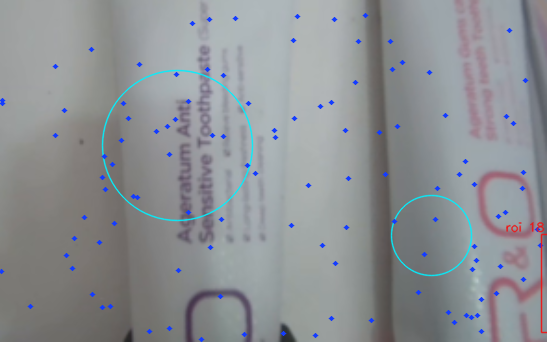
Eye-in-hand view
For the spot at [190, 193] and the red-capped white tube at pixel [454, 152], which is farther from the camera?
the red-capped white tube at pixel [454, 152]

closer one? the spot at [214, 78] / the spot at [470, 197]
the spot at [214, 78]

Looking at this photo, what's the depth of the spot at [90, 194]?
9.3 cm

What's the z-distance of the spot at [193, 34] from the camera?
7.7 cm

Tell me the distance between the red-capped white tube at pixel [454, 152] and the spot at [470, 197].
1.0 cm

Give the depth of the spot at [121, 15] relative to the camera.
7.5 cm

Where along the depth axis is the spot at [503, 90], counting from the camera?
10.9 cm

